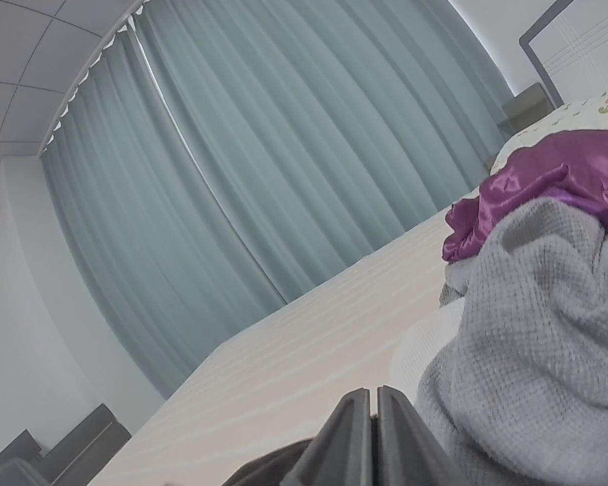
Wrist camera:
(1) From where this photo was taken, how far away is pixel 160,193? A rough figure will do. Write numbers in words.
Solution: one hundred sixty-eight centimetres
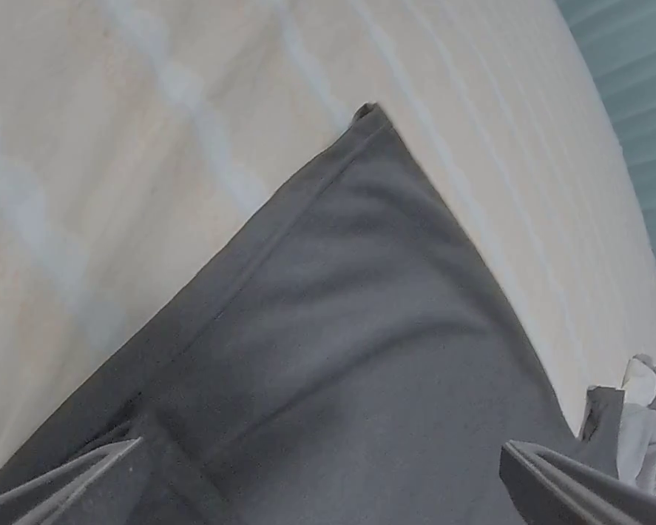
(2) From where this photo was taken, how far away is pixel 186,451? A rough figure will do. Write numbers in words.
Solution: twelve centimetres
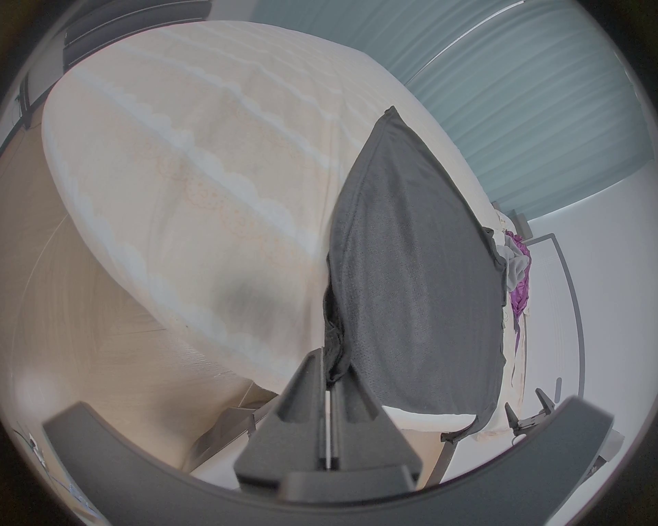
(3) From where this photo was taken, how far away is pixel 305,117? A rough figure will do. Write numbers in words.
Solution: fifteen centimetres
